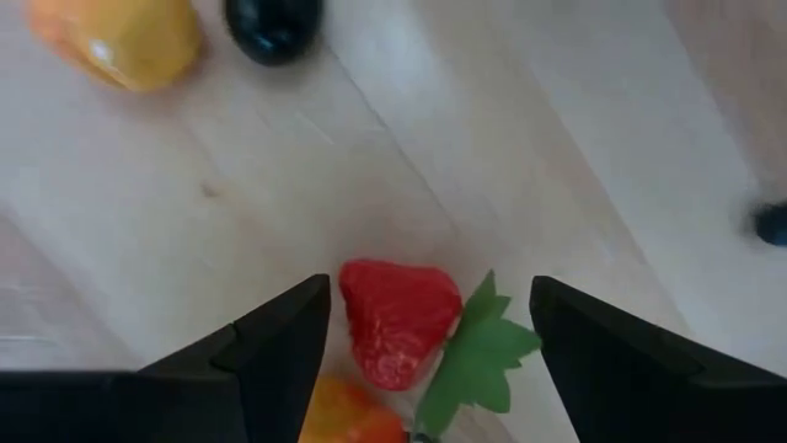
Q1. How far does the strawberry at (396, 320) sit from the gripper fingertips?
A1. It measures 1.5 cm.

